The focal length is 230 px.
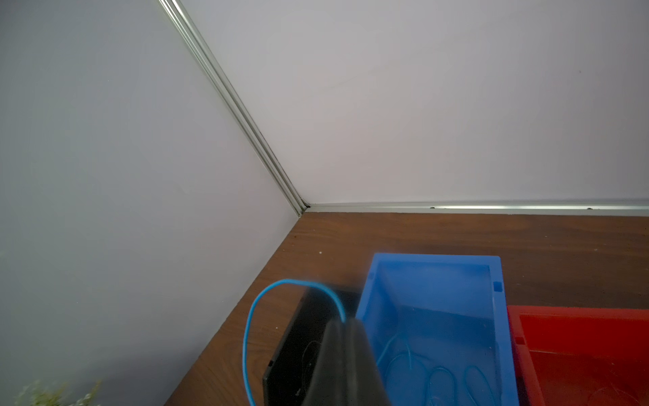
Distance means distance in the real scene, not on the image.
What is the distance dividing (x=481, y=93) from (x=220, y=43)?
1.793 ft

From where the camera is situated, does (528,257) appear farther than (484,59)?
Yes

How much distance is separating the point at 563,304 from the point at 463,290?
0.135m

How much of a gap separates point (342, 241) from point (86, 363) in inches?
20.09

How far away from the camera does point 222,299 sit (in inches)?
22.40

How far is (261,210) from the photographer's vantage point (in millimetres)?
661

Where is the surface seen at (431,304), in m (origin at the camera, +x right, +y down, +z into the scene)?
(0.142, 0.137, 0.333)

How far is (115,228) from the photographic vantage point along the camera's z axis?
41.9cm

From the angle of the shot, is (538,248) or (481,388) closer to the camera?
(481,388)

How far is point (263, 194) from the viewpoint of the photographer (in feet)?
2.185

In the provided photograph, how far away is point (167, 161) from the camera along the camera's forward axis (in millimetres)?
481

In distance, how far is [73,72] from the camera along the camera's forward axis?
1.236 ft

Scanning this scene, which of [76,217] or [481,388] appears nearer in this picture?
[481,388]

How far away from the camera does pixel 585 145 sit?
1.107ft

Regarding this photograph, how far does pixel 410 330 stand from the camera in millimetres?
348

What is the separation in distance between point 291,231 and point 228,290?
0.223 metres

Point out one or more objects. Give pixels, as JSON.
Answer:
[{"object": "blue cable", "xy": [288, 281]}]

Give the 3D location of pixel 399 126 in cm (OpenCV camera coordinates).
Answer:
(12.9, -14.3, 45.0)
